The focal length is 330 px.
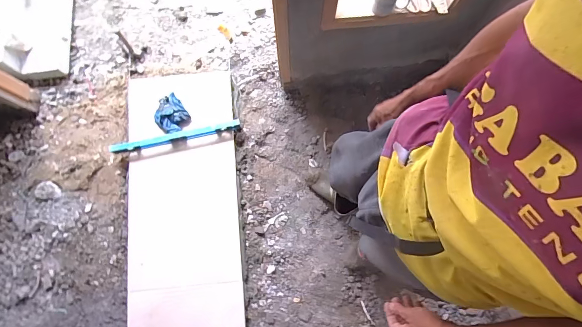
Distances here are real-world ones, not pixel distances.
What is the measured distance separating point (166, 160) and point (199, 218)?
32.2cm

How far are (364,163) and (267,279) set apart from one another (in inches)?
36.56

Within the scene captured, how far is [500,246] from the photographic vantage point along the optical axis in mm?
298

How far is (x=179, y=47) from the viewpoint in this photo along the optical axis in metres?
1.748

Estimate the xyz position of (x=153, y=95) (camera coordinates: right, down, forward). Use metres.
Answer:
(-0.685, -0.338, 1.621)

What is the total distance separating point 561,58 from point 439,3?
3.686 ft

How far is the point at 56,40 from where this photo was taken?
5.517 ft

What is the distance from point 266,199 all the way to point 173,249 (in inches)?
19.18

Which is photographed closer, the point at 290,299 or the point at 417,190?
the point at 417,190

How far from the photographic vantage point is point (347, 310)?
4.686ft

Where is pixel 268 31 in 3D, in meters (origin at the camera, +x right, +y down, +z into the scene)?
(-0.123, -0.704, 1.743)

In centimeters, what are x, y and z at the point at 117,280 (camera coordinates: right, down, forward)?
(-80.0, 54.0, 150.1)

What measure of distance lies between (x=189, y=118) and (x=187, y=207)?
0.431m

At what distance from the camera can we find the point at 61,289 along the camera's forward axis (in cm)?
149.4

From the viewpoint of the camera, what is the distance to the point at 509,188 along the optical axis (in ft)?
0.891

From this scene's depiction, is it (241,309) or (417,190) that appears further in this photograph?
(241,309)

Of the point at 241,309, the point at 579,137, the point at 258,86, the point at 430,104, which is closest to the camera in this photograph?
the point at 579,137

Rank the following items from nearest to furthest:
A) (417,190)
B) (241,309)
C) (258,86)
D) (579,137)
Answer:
(579,137) → (417,190) → (241,309) → (258,86)

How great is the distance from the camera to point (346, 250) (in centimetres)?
147.7

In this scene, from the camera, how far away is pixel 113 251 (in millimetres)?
1519

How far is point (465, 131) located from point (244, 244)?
1.290 m

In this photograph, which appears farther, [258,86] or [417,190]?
[258,86]

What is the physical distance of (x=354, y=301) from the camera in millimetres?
1438
